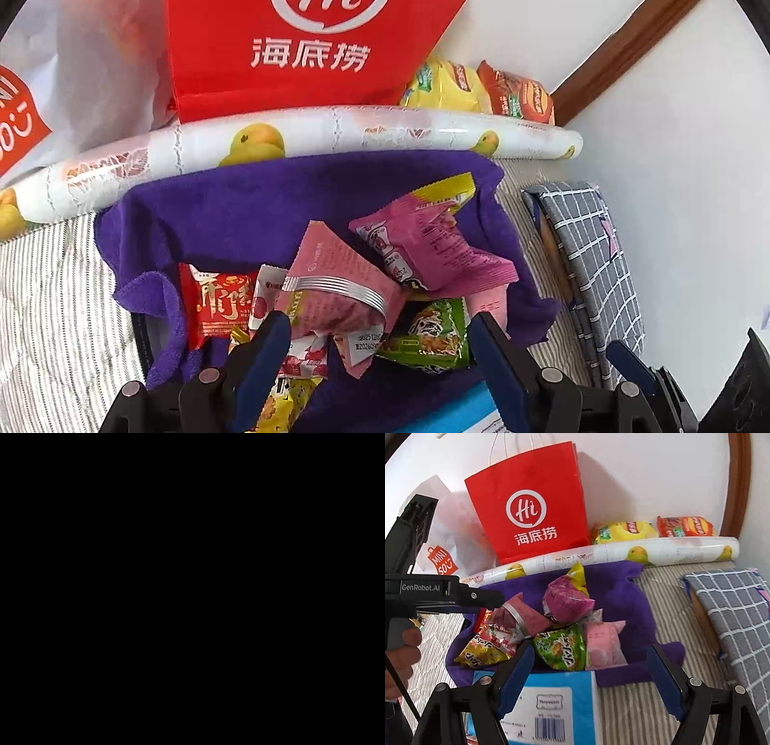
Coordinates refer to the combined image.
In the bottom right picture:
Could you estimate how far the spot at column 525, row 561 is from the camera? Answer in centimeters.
About 33.6 cm
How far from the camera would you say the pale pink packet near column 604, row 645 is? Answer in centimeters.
About 20.2 cm
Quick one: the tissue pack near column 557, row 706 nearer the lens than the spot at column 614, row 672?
Yep
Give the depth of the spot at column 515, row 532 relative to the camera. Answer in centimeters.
About 34.1 cm
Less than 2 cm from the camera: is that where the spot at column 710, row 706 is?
Nope
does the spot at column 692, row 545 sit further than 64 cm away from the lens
Nope
